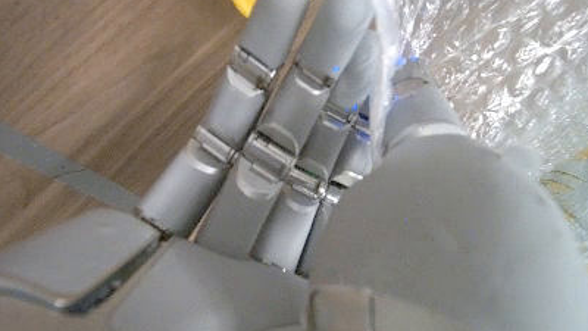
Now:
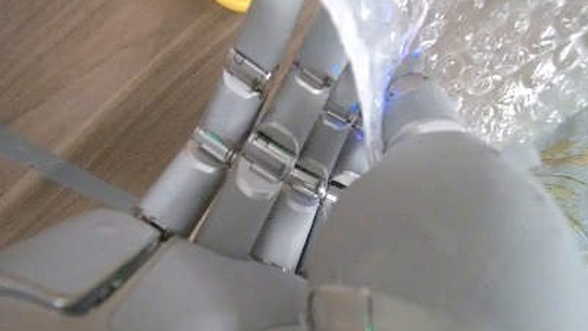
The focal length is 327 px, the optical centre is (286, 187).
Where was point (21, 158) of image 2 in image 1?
[47, 169]
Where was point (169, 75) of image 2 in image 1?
[191, 86]
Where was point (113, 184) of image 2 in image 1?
[133, 192]
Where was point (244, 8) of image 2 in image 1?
hidden
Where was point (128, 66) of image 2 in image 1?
[153, 78]
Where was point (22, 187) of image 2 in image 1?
[46, 198]
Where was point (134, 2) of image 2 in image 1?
[162, 17]
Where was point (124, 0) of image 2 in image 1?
[152, 16]
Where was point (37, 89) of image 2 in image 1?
[66, 102]
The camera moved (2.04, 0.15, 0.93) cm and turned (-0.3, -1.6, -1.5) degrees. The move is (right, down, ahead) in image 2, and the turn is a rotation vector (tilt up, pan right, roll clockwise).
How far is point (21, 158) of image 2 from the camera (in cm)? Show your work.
Match in image 1: (47, 169)
Lens distortion: small
With the camera's turn undone = (47, 169) rotated by (0.3, 1.6, 1.5) degrees = (61, 162)
Shift in x = 61 - 21 = 40 px
Pixels from centre = 61 - 286 = -225 px
Depth = (focal length × move right - pixels from centre × move ahead) / shift = (327 × 2.04 - (-225) × 0.93) / 40 = (667.08 - (-209.25)) / 40 = 876.33 / 40 = 21.9 cm
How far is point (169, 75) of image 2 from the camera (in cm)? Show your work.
Match in image 1: (191, 86)
Lens distortion: small, but non-square pixels can throw off triangulation
Estimated depth ≈ 22.1 cm
